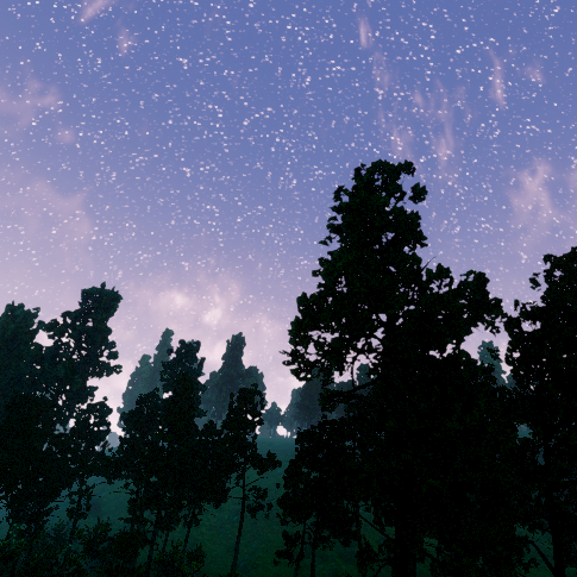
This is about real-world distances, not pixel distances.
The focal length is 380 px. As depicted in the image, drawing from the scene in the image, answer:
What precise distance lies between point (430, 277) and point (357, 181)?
19131mm

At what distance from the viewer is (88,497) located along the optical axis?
64793mm

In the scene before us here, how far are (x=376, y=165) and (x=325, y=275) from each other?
2239 cm

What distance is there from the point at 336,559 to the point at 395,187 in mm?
63340

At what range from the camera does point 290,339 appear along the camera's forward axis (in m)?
35.5

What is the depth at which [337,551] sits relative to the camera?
68077 millimetres

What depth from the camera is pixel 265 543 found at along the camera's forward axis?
240ft

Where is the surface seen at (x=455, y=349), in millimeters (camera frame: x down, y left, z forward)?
(4382, -12307, 27097)

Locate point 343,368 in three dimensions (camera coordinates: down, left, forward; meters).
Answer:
(8.72, -6.24, 41.58)

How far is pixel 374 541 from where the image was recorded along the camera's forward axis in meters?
71.9

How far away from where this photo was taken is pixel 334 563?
212 ft

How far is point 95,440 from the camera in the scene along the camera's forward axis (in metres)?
74.3

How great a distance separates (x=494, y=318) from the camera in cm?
3237

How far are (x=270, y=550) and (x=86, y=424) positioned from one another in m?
41.4

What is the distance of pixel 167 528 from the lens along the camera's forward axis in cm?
6184

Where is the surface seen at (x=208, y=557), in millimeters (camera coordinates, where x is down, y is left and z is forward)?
(49134, 14248, 69830)
